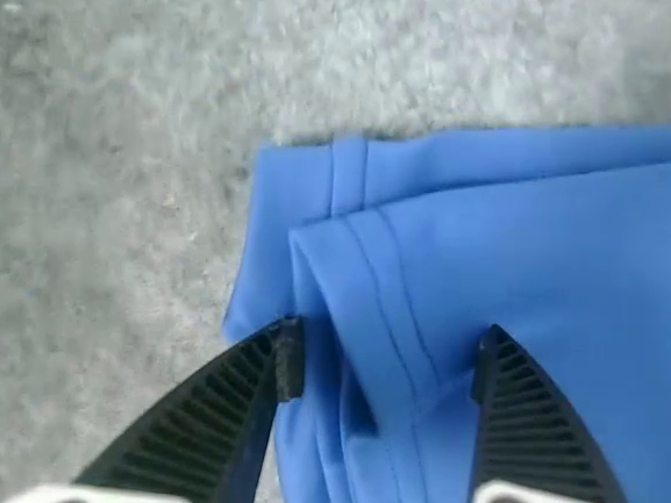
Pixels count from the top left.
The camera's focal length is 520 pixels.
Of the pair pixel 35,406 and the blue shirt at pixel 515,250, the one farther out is pixel 35,406.
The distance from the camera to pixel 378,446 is 13.6 centimeters.
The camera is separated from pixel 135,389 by 15.3 centimeters.
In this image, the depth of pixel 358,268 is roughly 12.7 centimeters.
